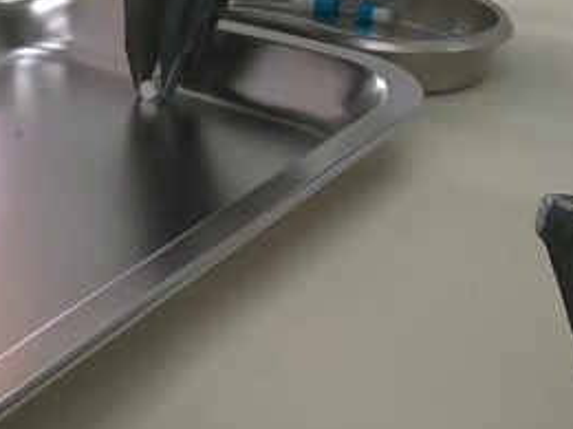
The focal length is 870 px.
Prompt: The surface at x=283, y=40: less than 0.2 meters from camera? Write 1 for yes and 0 for no.
Response: 0

Prompt: What is the depth value of the surface at x=397, y=185, in m? Tell me briefly.
Response: Roughly 0.287 meters.

Prompt: Please determine whether the surface at x=325, y=218 is closer to the camera than the surface at x=117, y=309. Write 1 for yes and 0 for no.
Response: 0

Prompt: Along the viewing direction, how far away is the surface at x=474, y=170, in m? Tell me briefly.
Response: 0.301 meters from the camera.

Prompt: Is the distance from the camera to the surface at x=25, y=375 greater than the distance to the surface at x=426, y=192? Write 1 for yes and 0 for no.
Response: 0

Prompt: what is distance between the surface at x=283, y=40 and the surface at x=397, y=185
I need it in m. Answer in a sentence.
Response: My estimate is 0.083 meters.

